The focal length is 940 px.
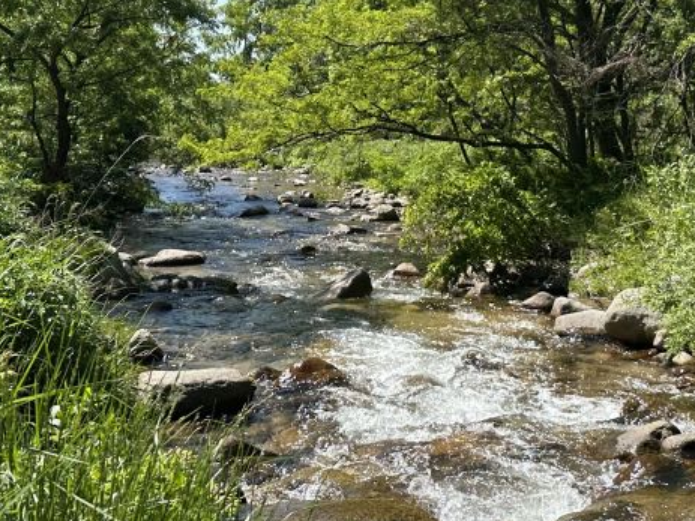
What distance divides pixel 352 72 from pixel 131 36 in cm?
440

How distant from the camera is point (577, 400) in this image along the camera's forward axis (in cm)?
1049

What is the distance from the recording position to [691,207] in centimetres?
1217

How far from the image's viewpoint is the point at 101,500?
3439 mm

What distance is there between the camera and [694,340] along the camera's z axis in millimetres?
10817

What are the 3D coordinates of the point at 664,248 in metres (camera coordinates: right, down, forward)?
(4.38, -0.16, 12.57)

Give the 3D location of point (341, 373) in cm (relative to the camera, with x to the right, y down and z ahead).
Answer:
(-3, 135, 1159)

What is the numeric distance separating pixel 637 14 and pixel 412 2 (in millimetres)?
4837

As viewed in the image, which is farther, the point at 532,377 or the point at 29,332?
the point at 532,377

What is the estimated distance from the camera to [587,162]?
66.3 ft

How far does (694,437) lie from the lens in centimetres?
863

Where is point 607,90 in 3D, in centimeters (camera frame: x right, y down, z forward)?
(555, -362, 1943)

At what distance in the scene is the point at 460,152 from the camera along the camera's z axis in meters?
21.6

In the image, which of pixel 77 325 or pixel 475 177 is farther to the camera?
pixel 475 177

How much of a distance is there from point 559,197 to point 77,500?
16.7m

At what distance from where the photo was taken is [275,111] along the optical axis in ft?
66.9

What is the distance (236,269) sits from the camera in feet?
67.2

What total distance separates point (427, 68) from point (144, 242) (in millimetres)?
8460

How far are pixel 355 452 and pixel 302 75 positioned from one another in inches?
502

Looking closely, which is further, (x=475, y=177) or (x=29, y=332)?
(x=475, y=177)

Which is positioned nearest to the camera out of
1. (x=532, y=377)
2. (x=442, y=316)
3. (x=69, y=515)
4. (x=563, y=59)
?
(x=69, y=515)

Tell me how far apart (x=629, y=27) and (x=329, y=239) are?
954 cm

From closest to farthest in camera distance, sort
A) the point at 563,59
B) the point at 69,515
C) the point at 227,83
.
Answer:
the point at 69,515, the point at 563,59, the point at 227,83
